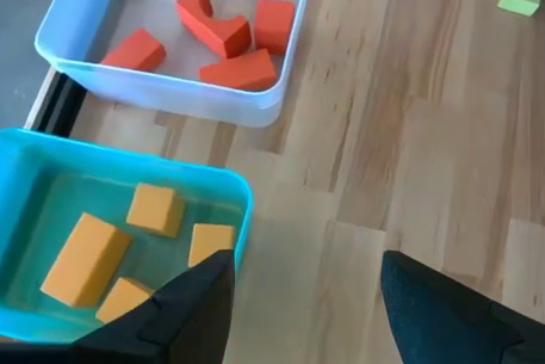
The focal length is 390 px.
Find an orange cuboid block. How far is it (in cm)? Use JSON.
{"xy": [274, 10], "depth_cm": 31.4}
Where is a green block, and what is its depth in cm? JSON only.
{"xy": [527, 6], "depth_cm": 32.7}
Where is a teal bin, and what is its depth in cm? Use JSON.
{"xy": [47, 177], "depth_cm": 30.7}
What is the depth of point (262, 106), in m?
0.274
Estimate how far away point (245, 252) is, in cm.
29.2
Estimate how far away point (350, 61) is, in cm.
33.4
